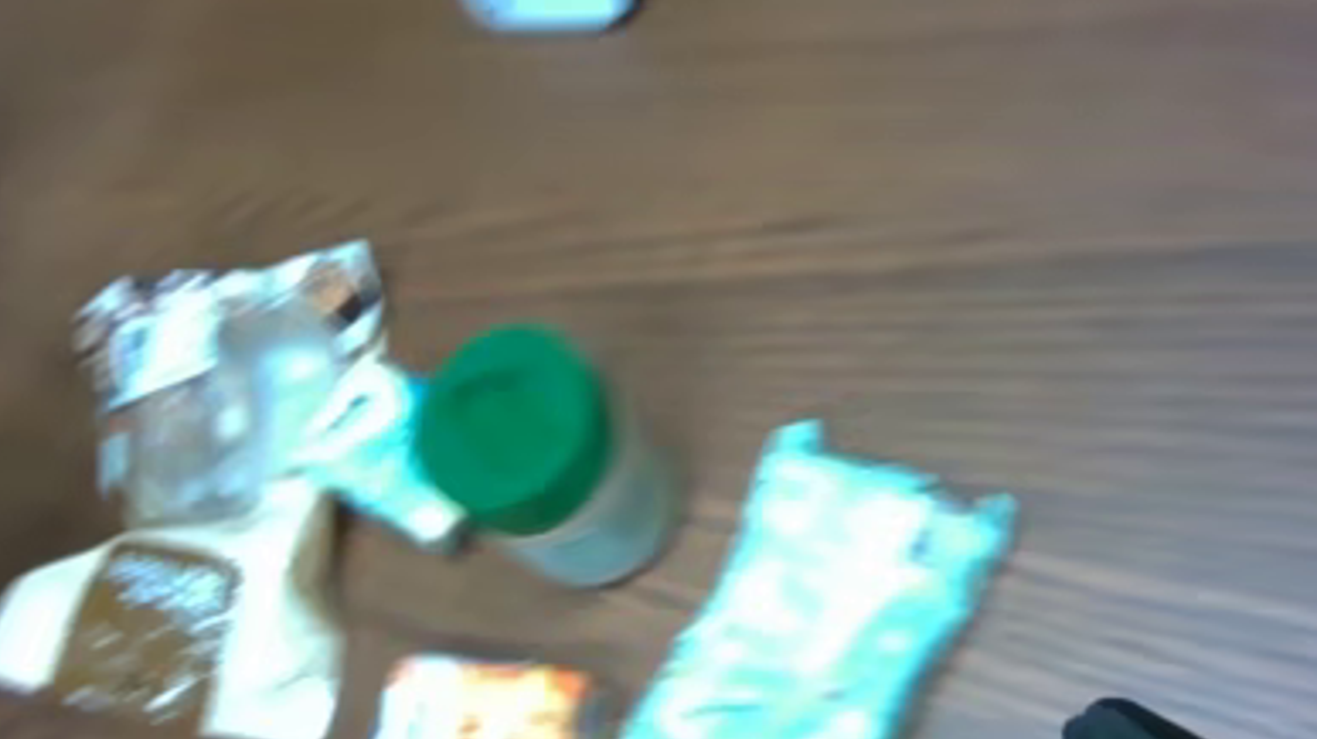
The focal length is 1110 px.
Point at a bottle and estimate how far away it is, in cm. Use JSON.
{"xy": [532, 451], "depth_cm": 34.0}
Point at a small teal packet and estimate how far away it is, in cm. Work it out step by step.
Location: (774, 706)
Endpoints: (722, 580), (919, 679)
Span in pixels = √((919 - 722)² + (679 - 580)²) = 220 px
Real span ≈ 6.7 cm
Distance from the camera = focal length · real span / span in pixels = 1110 · 6.7 / 220 = 33.8 cm
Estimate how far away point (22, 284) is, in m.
0.673
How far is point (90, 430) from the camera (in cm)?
57.6
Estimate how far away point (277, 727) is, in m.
0.425
